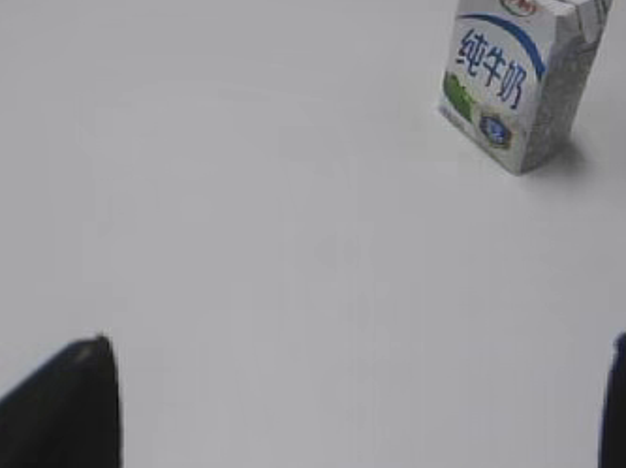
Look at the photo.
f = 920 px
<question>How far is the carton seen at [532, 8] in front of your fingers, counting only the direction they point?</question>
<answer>32.4 cm</answer>
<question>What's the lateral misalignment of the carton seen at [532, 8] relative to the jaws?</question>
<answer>right: 8.3 cm</answer>
